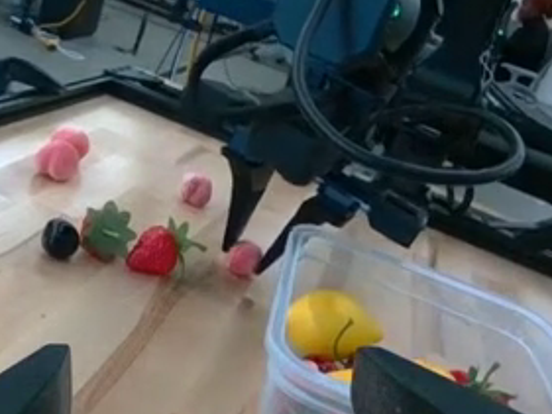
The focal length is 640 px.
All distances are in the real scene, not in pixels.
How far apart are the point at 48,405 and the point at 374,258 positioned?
36.2cm

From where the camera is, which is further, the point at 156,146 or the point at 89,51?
the point at 89,51

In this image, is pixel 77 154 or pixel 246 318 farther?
pixel 77 154

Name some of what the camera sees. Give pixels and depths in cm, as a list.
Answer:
- lemon [332, 326]: 39.3 cm

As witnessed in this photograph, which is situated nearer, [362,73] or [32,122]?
[362,73]

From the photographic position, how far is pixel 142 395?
32.8 centimetres

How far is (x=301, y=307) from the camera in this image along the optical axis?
0.402 metres

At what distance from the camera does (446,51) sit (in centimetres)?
71.5

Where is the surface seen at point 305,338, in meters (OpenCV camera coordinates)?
(0.017, 0.080, 0.391)

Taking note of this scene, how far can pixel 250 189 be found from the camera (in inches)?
17.50

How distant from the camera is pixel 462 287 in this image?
434mm

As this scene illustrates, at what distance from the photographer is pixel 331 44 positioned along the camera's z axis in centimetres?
35.4

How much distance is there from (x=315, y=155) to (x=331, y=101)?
0.109 feet

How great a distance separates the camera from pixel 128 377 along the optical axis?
0.337 metres

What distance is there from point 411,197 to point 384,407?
1.121ft

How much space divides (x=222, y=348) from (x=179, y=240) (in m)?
0.094

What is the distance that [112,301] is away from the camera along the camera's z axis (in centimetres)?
40.0

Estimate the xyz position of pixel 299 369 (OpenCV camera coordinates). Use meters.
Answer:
(0.009, 0.071, 0.278)
